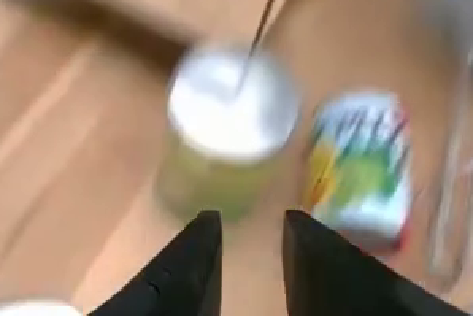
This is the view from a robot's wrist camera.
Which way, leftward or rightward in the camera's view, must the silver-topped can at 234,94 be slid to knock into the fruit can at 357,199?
rightward
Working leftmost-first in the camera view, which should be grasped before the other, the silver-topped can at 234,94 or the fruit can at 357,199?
the silver-topped can
